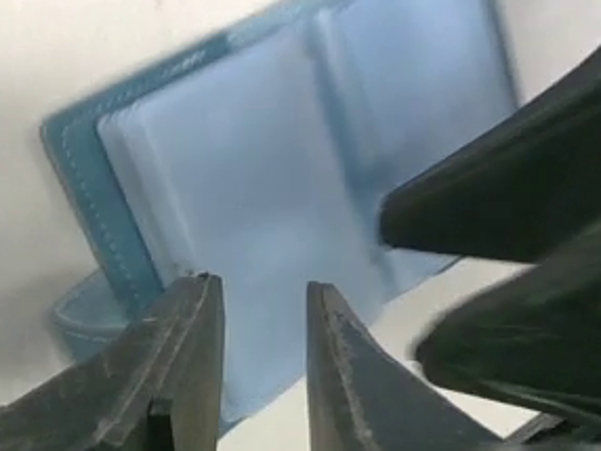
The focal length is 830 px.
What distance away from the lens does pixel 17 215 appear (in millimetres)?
194

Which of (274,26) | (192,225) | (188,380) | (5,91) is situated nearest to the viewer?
(188,380)

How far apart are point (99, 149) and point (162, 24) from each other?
38 millimetres

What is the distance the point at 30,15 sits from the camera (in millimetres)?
189

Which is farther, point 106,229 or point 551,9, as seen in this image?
point 551,9

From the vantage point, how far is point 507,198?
0.671 ft

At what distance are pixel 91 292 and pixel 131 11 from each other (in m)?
0.072

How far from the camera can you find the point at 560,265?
0.151 meters

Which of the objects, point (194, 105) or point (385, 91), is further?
point (385, 91)

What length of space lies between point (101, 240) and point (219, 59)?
2.26 inches

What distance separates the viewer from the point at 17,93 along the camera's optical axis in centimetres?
19.0

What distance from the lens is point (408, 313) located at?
0.902 feet

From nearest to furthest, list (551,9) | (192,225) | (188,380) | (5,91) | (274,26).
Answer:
(188,380) < (5,91) < (192,225) < (274,26) < (551,9)

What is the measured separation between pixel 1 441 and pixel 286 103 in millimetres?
160

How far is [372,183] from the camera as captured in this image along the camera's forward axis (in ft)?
0.804

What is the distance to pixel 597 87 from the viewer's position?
0.193 metres

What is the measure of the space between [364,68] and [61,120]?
0.298 ft

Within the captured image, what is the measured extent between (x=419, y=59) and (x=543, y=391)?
4.97 inches

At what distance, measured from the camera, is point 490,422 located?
0.313 meters

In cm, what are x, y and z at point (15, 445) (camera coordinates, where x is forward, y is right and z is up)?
(7.4, -2.6, -2.0)

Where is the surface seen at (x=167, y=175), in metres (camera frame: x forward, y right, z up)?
(0.205, -0.034, 0.013)

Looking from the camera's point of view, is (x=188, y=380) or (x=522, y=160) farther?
(x=522, y=160)

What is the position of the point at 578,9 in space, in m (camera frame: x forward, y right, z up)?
(0.315, 0.108, 0.084)
